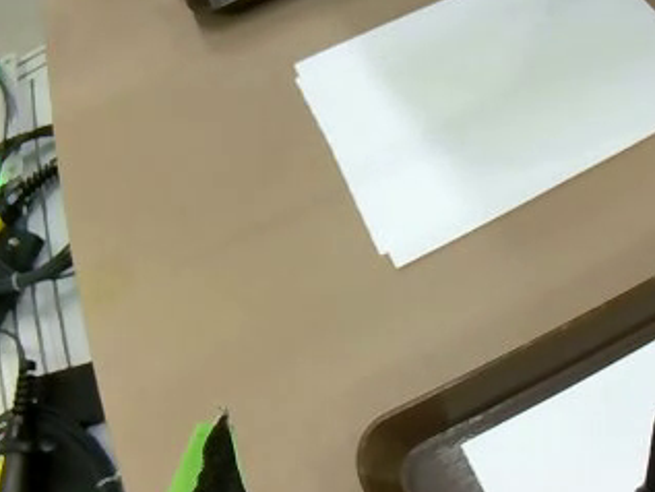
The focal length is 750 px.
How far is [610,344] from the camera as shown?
17.49 inches

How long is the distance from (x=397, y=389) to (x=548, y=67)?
11.15 inches

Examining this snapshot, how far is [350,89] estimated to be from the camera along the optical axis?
0.606 m

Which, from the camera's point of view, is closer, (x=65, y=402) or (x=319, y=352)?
(x=319, y=352)

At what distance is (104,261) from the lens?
59.7cm

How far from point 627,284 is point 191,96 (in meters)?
0.407

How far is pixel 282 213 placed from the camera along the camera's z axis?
568 millimetres

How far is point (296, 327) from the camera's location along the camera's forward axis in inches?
20.47

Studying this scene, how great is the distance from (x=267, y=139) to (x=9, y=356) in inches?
15.37

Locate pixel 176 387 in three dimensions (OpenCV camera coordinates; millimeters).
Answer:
(-110, 102, 525)

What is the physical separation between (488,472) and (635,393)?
0.103m

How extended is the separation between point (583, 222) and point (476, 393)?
0.147 meters

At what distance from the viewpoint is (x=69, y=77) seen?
28.42 inches

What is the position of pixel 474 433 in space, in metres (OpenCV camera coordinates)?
(0.088, 0.116, 0.446)

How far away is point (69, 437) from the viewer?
2.208 feet

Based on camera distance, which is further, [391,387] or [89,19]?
[89,19]

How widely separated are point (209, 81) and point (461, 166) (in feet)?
0.828

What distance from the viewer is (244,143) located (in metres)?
0.612

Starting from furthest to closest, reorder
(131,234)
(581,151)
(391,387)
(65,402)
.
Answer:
(65,402) → (131,234) → (581,151) → (391,387)

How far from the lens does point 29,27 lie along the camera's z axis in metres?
2.260

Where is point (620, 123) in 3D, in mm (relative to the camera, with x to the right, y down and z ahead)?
(218, -92, 522)

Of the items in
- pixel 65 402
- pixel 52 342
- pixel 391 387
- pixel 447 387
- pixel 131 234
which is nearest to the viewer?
pixel 447 387

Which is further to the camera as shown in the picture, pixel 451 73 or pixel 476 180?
pixel 451 73
